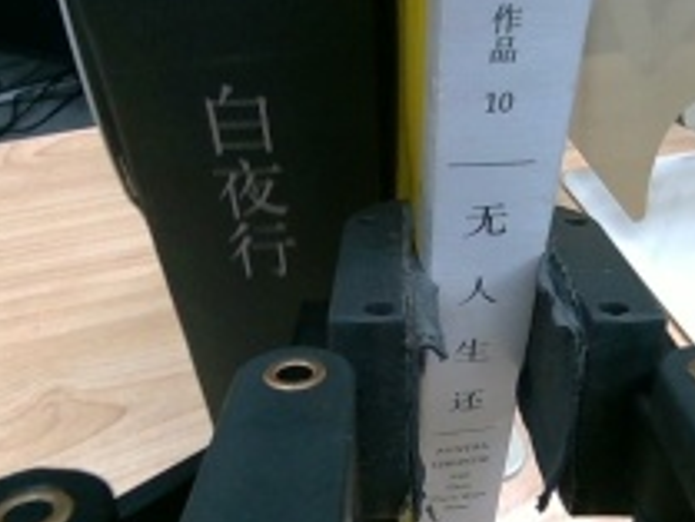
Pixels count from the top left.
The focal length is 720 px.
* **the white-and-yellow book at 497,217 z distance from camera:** 8.5 cm.
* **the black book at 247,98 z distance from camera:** 10.0 cm.
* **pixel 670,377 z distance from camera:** 7.2 cm.
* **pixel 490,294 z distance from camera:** 9.2 cm.
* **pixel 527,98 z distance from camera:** 7.7 cm.
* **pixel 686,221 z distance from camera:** 28.7 cm.
